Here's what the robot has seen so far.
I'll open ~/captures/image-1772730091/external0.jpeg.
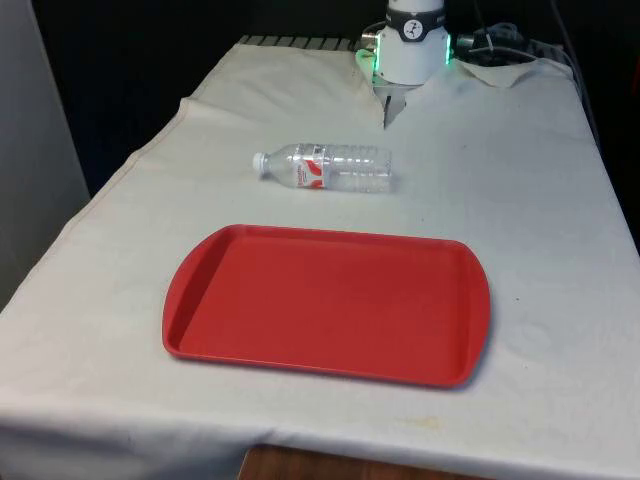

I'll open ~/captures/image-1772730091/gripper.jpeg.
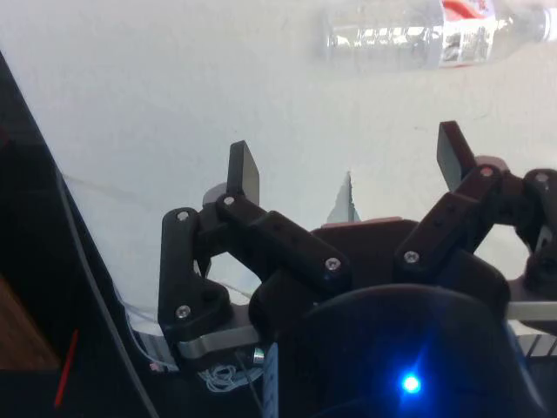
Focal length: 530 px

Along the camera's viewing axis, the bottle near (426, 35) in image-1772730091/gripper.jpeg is 49.8 centimetres out.
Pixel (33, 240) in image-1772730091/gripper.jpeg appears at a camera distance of 114.8 centimetres.
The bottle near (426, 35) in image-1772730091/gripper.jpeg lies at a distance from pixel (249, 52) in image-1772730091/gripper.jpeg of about 18.5 centimetres.
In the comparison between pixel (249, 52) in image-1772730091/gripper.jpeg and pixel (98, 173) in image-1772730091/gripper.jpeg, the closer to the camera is pixel (249, 52) in image-1772730091/gripper.jpeg.
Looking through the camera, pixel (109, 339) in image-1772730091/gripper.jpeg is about 115.1 centimetres away.
